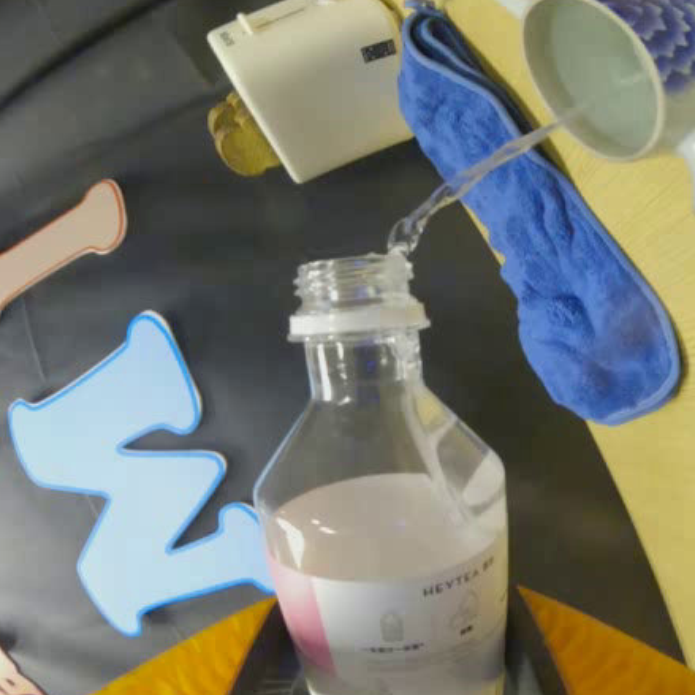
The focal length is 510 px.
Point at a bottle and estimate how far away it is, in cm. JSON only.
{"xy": [383, 482], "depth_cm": 10.0}
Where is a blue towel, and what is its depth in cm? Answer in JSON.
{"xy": [602, 352], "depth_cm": 32.6}
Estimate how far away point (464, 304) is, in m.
0.57
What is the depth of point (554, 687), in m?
0.08
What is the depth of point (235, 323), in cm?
56.6
